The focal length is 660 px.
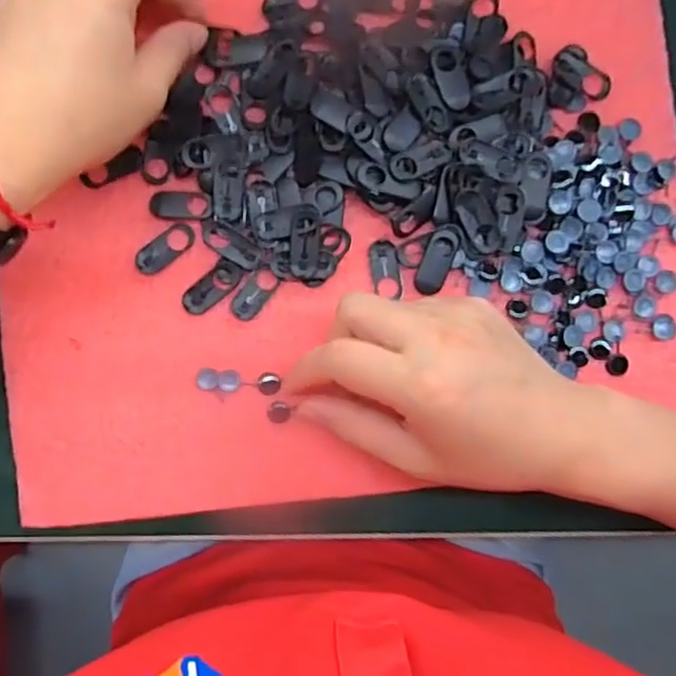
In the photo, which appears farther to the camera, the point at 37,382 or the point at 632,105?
the point at 632,105

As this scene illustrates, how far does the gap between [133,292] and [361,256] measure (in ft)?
0.37

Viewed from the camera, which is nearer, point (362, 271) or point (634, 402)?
point (634, 402)

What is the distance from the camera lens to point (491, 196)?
32.3cm

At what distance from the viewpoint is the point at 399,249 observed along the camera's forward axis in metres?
0.32

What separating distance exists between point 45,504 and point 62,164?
0.16 m

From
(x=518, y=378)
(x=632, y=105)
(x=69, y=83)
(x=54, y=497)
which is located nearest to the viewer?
(x=69, y=83)

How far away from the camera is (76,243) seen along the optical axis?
312 mm

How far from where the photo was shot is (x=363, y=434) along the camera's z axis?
292 mm

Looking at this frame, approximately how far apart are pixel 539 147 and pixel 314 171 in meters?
0.11

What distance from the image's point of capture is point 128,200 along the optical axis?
0.32 meters

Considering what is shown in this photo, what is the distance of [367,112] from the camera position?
31.6 cm

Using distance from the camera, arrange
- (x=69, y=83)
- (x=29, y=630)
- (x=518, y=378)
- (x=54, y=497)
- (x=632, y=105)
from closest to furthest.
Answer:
1. (x=69, y=83)
2. (x=518, y=378)
3. (x=54, y=497)
4. (x=632, y=105)
5. (x=29, y=630)

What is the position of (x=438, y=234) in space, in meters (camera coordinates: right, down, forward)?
(0.047, -0.049, 0.322)

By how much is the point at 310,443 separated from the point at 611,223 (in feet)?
0.59

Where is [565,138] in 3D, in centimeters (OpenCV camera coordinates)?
(11.0, -9.7, 33.4)

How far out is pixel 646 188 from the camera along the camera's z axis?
33.6cm

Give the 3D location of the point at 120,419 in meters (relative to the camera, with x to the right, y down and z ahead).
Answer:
(-0.106, 0.039, 0.311)

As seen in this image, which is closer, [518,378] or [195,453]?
[518,378]

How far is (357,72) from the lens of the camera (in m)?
0.32

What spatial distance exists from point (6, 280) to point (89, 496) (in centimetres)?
11.4

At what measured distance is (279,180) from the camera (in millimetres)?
318

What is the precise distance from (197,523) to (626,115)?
0.29 meters
